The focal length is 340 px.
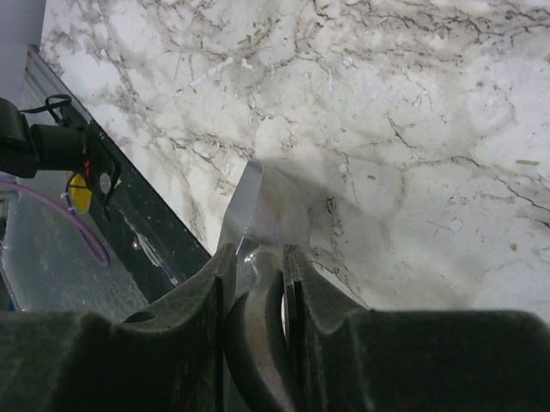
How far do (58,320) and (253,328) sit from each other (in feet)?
0.25

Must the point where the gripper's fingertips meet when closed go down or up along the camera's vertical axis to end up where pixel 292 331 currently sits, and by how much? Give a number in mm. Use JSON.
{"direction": "down", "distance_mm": 18}

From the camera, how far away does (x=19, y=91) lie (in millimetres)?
651

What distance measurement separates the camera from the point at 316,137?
25.4 centimetres

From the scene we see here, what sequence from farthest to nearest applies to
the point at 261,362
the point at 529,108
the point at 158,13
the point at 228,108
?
1. the point at 158,13
2. the point at 228,108
3. the point at 529,108
4. the point at 261,362

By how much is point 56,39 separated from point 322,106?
526mm

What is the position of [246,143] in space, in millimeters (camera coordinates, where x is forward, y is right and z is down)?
(299, -27, -56)

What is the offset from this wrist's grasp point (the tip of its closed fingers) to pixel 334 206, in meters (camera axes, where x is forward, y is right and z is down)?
(0.100, 0.050, -0.019)

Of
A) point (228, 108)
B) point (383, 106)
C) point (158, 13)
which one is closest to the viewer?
point (383, 106)

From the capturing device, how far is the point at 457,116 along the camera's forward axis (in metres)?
0.20

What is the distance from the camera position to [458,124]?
195 millimetres

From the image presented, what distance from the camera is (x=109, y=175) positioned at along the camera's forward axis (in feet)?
1.48

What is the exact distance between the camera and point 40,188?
635mm

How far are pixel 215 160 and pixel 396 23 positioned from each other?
7.50 inches

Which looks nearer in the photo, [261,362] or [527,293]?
[261,362]

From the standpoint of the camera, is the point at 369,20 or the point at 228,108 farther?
the point at 228,108

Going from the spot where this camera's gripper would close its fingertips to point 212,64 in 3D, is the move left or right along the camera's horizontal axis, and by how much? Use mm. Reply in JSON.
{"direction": "left", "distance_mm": 54}

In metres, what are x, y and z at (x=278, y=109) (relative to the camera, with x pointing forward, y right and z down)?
(0.275, 0.001, -0.080)

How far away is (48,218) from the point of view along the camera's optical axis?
0.62 meters

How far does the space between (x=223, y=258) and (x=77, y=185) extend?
1.614 feet

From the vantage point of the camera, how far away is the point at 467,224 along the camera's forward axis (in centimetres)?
19.6

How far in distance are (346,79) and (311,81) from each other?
29mm

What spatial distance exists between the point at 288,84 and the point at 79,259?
0.47m

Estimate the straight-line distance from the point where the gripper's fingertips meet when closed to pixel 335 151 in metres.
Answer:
0.12

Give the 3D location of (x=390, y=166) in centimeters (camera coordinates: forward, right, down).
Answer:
(22.1, 7.5, -2.7)

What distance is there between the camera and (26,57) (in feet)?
2.05

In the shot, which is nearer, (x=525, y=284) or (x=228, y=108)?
(x=525, y=284)
